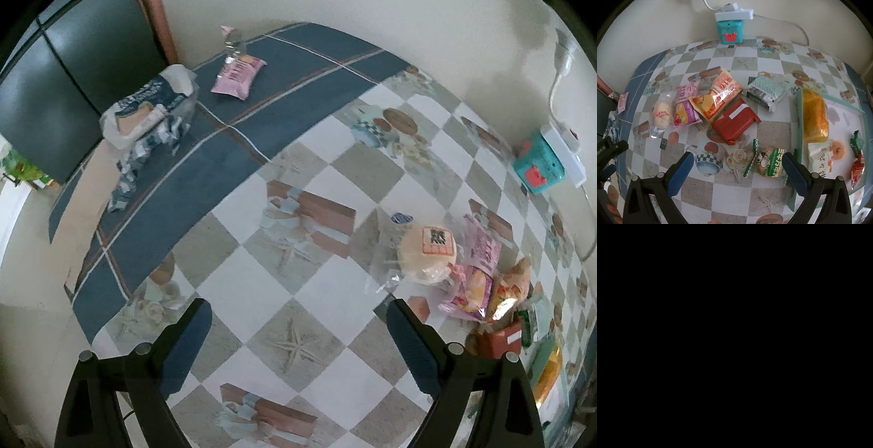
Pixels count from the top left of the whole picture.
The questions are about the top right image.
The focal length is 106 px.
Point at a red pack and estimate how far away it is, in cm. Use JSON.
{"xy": [735, 120], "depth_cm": 17.0}
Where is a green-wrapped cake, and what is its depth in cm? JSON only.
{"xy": [769, 164], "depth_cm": 14.6}
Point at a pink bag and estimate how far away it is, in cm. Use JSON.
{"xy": [685, 106], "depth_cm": 17.5}
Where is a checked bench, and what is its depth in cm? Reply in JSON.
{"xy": [728, 189], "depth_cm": 15.6}
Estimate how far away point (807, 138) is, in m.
0.141
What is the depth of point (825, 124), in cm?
13.5
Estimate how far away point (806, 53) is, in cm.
25.7
